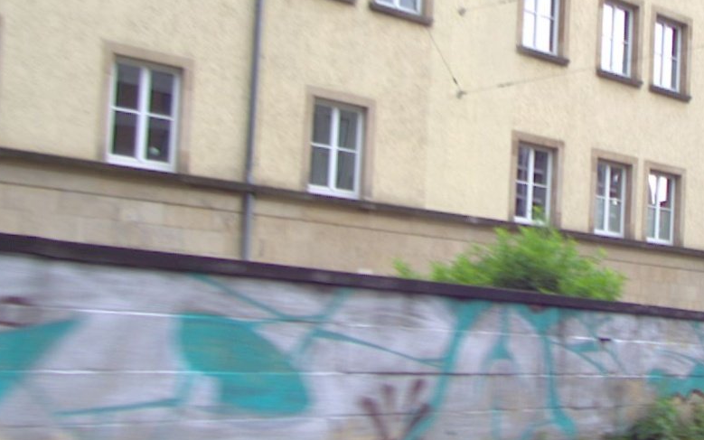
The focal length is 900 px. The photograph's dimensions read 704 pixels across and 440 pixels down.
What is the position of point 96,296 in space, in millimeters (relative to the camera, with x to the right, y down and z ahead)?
(-1321, 396, 4905)

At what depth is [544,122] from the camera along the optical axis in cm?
2023

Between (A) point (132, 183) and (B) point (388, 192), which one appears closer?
(A) point (132, 183)

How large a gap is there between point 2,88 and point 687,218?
15.9 metres

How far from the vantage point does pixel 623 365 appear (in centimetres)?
778

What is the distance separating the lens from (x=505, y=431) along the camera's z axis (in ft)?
22.3

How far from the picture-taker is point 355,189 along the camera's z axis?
18095 millimetres

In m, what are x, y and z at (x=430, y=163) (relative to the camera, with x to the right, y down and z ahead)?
(1.66, -1.11, 18.71)

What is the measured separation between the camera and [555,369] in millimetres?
7180

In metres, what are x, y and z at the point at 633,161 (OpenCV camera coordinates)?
(6.94, -1.41, 21.60)

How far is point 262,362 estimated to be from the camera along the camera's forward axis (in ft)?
18.0

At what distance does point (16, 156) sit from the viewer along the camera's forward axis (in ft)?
48.6

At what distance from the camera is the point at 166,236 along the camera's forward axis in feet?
52.6

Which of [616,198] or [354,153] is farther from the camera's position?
[616,198]

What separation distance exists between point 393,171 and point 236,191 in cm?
340

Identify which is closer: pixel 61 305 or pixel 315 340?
pixel 61 305

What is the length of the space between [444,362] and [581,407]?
1708mm

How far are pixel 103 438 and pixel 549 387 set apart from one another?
3.71 metres

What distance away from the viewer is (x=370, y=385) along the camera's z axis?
236 inches

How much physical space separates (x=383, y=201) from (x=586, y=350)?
10.5 m

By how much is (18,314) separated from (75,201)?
1113cm

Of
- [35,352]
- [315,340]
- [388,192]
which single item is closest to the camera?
[35,352]

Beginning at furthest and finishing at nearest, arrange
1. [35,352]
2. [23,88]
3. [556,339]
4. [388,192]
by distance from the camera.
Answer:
[388,192] > [23,88] > [556,339] > [35,352]
